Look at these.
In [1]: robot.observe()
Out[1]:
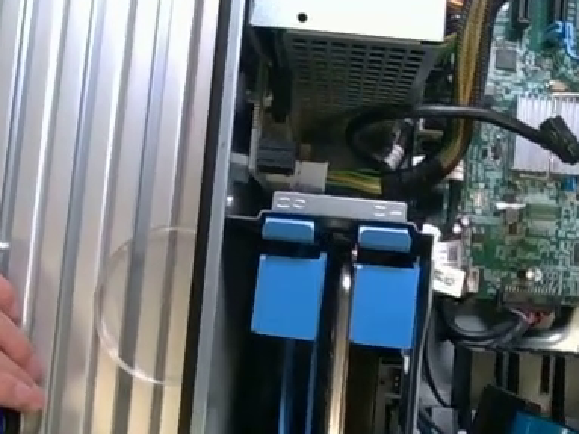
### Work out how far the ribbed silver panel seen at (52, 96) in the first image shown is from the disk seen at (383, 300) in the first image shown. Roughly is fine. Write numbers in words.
Two hundred seventy-seven millimetres.

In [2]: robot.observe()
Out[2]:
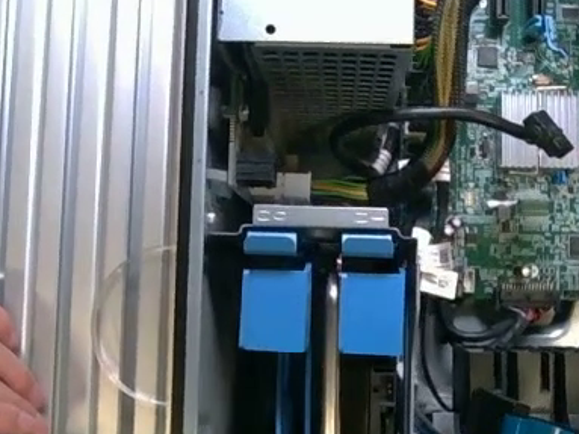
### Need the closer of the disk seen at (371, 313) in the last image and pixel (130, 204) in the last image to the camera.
The disk seen at (371, 313) in the last image.

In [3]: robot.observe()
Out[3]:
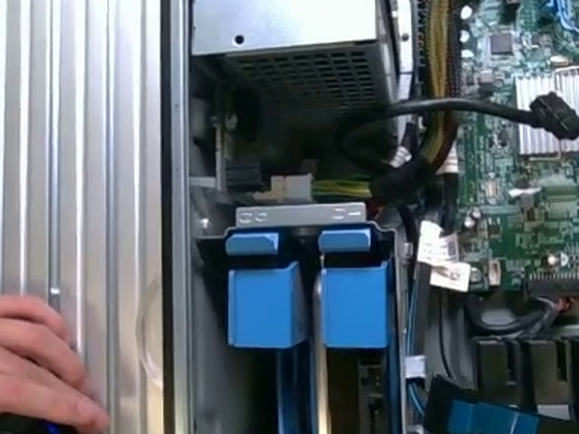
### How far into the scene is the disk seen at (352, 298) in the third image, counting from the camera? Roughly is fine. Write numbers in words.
One hundred ninety-six millimetres.

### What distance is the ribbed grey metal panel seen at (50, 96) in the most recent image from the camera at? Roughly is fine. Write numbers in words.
Four hundred twenty millimetres.

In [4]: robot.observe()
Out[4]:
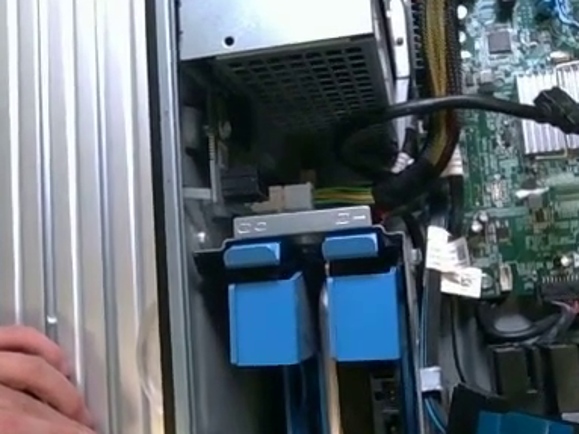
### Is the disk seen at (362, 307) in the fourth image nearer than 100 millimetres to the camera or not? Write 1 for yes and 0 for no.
0

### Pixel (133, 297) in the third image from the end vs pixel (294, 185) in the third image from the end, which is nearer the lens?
Pixel (294, 185) in the third image from the end.

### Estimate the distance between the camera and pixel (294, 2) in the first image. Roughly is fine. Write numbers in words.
One hundred ninety-five millimetres.

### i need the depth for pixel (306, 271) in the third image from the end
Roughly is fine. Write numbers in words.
One hundred ninety-seven millimetres.

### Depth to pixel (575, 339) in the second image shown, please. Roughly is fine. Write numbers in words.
Three hundred thirty-one millimetres.

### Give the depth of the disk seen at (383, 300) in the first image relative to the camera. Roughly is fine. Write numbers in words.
One hundred ninety-four millimetres.

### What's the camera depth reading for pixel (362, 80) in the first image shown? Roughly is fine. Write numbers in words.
Two hundred thirty-six millimetres.

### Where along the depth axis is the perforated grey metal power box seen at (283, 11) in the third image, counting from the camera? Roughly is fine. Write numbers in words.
Two hundred two millimetres.

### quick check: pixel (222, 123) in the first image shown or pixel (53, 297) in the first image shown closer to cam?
Pixel (222, 123) in the first image shown.

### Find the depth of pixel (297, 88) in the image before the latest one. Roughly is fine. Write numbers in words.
Two hundred forty millimetres.

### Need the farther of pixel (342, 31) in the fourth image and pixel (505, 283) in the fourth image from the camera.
Pixel (505, 283) in the fourth image.

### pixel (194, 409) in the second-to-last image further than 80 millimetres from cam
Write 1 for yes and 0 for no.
1

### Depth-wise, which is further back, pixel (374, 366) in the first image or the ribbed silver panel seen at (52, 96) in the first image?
The ribbed silver panel seen at (52, 96) in the first image.

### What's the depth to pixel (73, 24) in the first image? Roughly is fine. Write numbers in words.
Three hundred eighty-four millimetres.

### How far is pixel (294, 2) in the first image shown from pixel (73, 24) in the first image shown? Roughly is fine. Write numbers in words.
Two hundred thirty-eight millimetres.

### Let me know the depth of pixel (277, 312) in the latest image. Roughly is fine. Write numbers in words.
One hundred eighty-nine millimetres.

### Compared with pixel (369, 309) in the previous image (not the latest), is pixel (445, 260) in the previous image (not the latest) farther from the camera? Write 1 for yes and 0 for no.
1

